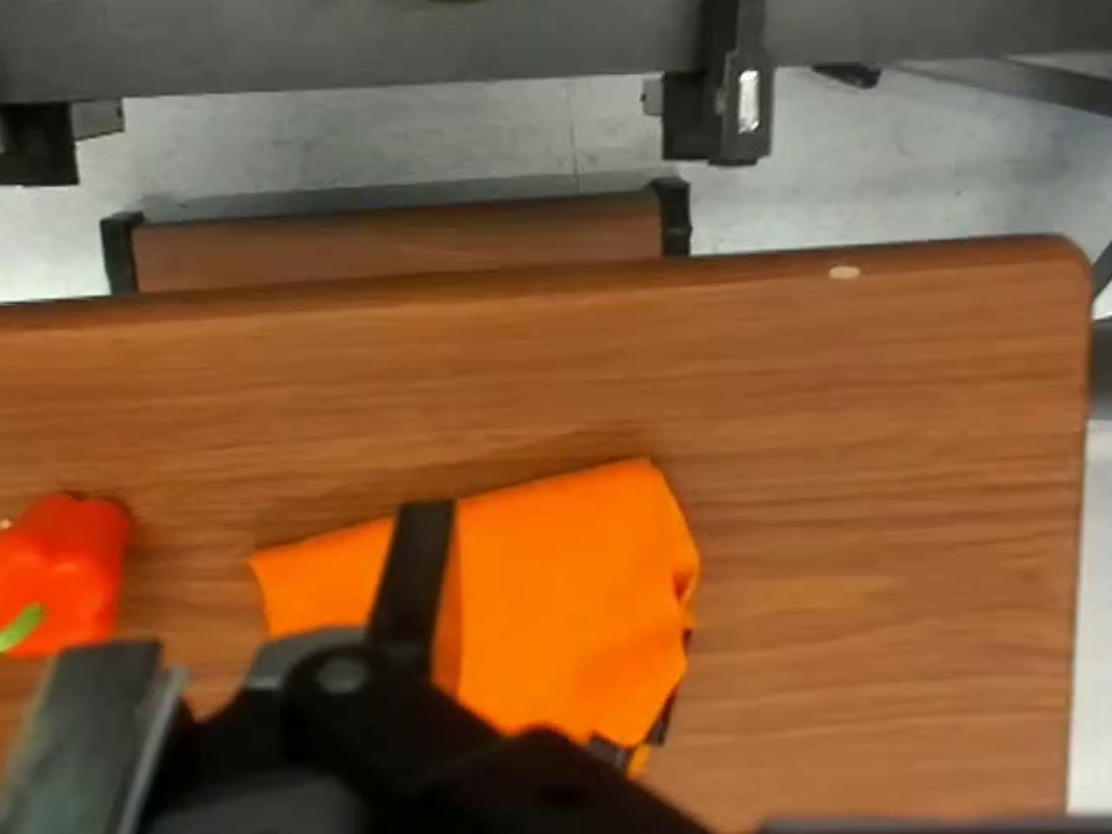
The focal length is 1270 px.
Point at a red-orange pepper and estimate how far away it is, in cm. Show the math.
Pixel: (49, 563)
Edge pixels: (36, 655), (59, 495)
Size in the image = sqrt((59 - 36)^2 + (655 - 495)^2) = 162 px
Actual size: about 5.5 cm
Depth = focal length * actual size / size in the image = 1270 * 5.5 / 162 = 43.1 cm
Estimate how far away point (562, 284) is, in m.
0.450
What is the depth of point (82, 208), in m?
1.132
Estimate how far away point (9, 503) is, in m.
0.452
